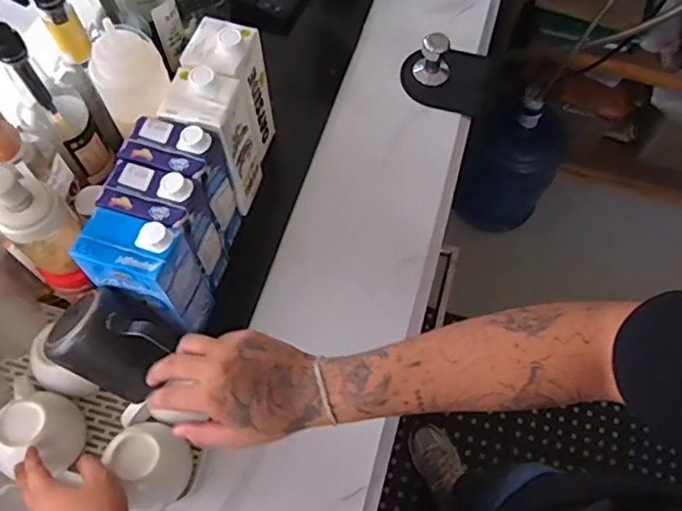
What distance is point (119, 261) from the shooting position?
1.893ft

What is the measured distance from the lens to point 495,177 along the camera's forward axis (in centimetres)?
158.1

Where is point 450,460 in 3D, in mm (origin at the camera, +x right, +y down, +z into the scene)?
(260, 484, 1372)

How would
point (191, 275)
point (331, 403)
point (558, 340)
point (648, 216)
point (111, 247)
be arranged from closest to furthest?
point (558, 340)
point (331, 403)
point (111, 247)
point (191, 275)
point (648, 216)

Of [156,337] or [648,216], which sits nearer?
[156,337]

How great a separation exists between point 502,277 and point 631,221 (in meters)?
0.45

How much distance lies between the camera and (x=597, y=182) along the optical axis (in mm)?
1787

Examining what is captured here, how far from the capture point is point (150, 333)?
60.7 cm

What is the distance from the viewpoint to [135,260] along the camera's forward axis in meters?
0.58

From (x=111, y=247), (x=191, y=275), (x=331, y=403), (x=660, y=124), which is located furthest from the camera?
(x=660, y=124)

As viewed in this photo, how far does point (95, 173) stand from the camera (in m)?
0.75

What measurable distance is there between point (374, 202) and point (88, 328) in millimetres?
435

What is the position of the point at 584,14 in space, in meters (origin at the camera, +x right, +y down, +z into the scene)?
(0.578, -0.572, 1.343)

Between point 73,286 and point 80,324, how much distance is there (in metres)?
0.07

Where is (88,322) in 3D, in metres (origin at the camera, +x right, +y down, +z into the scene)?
(-0.255, 0.068, 0.606)

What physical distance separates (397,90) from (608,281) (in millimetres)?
1363

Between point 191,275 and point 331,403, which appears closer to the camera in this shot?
point 331,403

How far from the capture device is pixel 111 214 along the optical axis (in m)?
0.60

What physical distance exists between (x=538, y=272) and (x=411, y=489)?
2.976 feet

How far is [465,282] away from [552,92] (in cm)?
72.1

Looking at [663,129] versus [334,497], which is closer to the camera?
[334,497]

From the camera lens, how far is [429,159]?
869 mm

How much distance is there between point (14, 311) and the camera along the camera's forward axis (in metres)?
0.67
